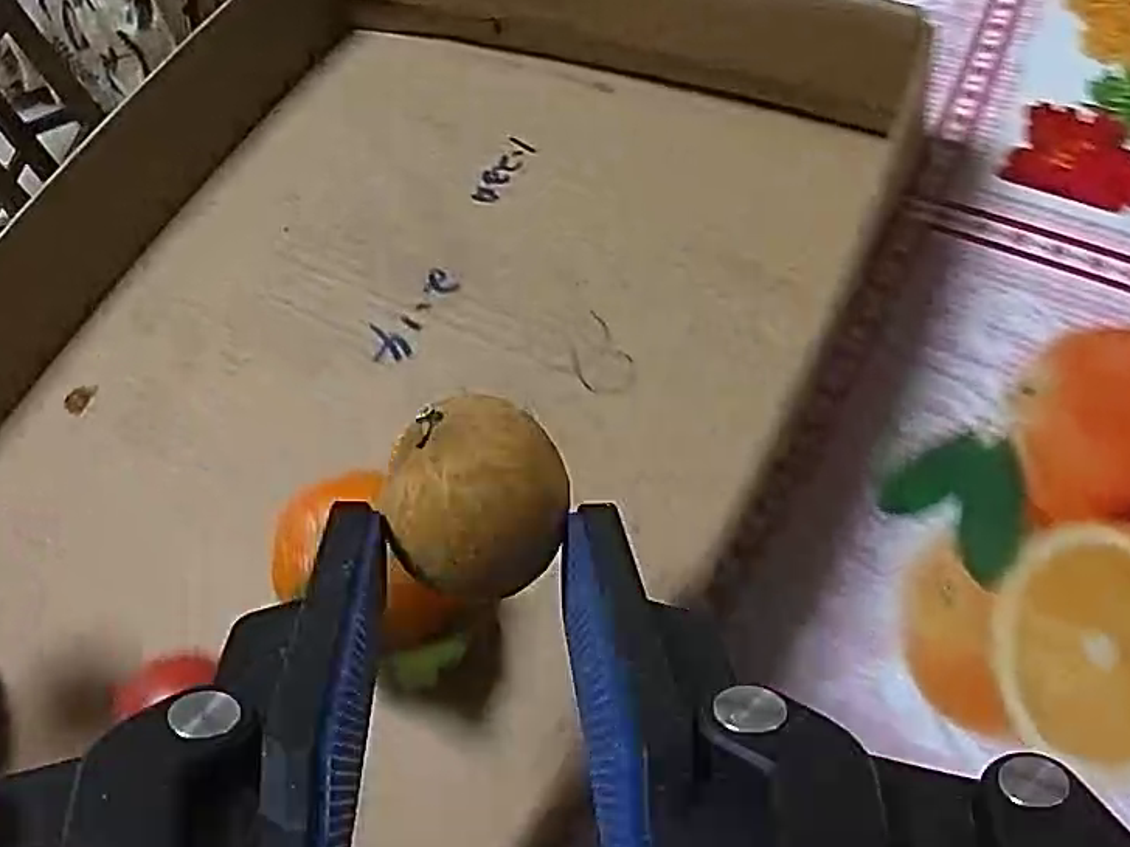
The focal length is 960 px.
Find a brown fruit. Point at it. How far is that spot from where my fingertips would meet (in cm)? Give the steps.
Where the fingertips would meet: pixel (473, 548), depth ~ 12.9 cm
Brown fruit: pixel (480, 481), depth ~ 11.9 cm
Forward = object depth - fingertip depth = 11.9 - 12.9 = -1.0 cm
Right of the fingertips ~ 0.1 cm
Down from the fingertips ~ -1.2 cm
Straight-line distance = sqrt(forward**2 + right**2 + down**2) = sqrt((-1.0)**2 + 0.1**2 + (-1.2)**2) = 1.6 cm
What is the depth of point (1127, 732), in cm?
11.8
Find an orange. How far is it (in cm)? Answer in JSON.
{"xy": [1109, 650], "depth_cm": 12.8}
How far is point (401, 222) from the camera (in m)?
0.248
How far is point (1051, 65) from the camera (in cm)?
20.8
